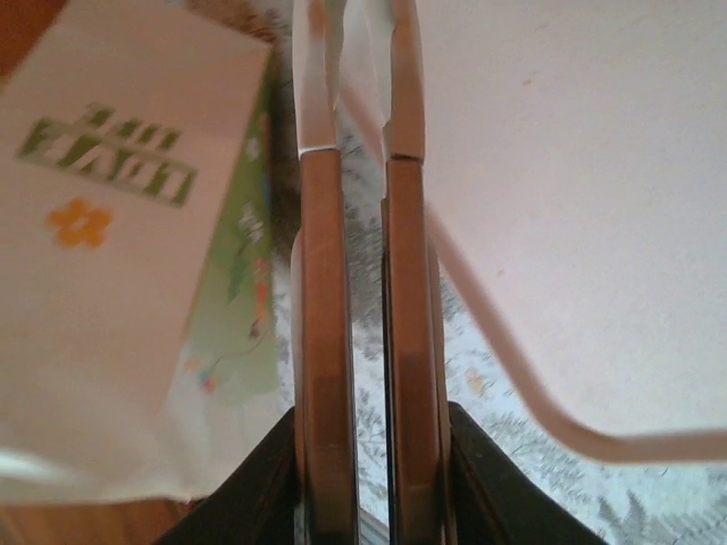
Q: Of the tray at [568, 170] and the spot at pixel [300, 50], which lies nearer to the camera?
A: spot at pixel [300, 50]
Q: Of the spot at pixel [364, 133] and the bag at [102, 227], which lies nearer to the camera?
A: bag at [102, 227]
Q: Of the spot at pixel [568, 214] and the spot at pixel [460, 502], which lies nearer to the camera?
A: spot at pixel [460, 502]
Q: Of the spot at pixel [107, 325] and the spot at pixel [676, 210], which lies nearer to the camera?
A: spot at pixel [676, 210]
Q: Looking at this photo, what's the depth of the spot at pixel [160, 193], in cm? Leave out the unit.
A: 21.6
